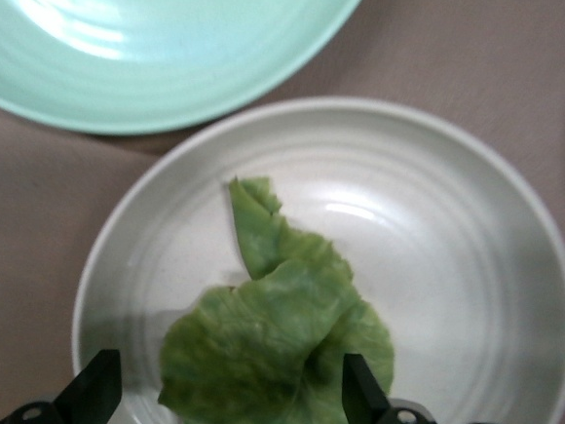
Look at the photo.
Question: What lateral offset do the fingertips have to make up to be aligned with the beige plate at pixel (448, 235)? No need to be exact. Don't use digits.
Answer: Nine centimetres to the right

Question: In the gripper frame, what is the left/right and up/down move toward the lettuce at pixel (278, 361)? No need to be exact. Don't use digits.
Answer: Two centimetres to the right, one centimetre up

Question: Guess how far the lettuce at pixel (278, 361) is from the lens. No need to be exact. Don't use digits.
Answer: Fifteen centimetres

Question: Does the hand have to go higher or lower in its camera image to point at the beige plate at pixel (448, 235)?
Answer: Up

